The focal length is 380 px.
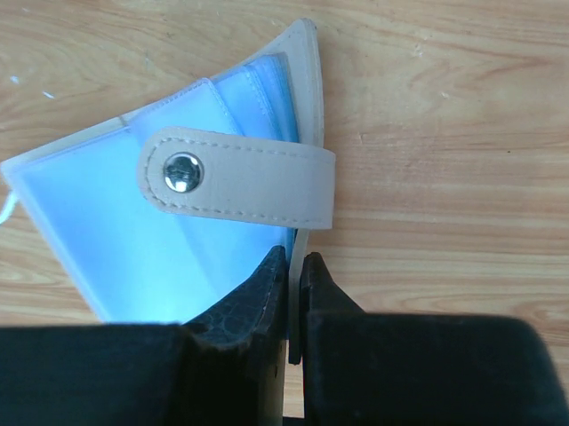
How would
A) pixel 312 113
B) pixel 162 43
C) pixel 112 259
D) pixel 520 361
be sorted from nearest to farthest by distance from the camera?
pixel 520 361 < pixel 312 113 < pixel 162 43 < pixel 112 259

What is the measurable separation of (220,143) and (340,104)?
0.078 meters

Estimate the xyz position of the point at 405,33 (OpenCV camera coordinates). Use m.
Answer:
(0.047, -0.070, 0.144)

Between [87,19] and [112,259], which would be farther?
[112,259]

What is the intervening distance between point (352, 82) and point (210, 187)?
86 millimetres

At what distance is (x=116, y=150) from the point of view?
6.54 inches

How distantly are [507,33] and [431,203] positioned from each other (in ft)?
0.239

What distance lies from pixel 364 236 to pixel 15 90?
0.531ft

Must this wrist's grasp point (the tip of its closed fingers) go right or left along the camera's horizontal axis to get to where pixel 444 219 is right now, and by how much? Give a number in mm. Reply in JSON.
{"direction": "right", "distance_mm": 67}

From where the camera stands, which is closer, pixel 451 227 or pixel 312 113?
pixel 312 113

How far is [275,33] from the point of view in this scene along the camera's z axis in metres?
0.149

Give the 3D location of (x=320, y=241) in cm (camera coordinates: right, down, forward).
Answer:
(1.7, 1.3, 17.4)

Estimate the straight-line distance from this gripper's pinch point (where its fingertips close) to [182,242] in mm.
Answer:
54

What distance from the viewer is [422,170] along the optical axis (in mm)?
160

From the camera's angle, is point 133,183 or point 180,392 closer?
point 180,392

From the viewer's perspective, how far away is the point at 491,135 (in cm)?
15.2

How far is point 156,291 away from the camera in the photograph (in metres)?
0.182

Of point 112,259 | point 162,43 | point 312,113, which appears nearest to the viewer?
point 312,113

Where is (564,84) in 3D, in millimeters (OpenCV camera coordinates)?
(112, -52, 144)

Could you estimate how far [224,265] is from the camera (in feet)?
0.564

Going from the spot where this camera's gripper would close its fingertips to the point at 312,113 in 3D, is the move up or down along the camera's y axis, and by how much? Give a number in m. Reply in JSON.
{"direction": "up", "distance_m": 0.050}

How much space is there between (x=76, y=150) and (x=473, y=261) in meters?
0.182

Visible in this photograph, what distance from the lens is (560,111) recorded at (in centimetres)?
14.7

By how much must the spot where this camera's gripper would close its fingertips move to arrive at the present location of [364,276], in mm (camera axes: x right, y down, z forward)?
(33, 13, 28)

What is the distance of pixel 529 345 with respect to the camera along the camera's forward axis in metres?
0.031

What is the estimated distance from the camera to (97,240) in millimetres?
177

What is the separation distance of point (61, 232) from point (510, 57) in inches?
8.08
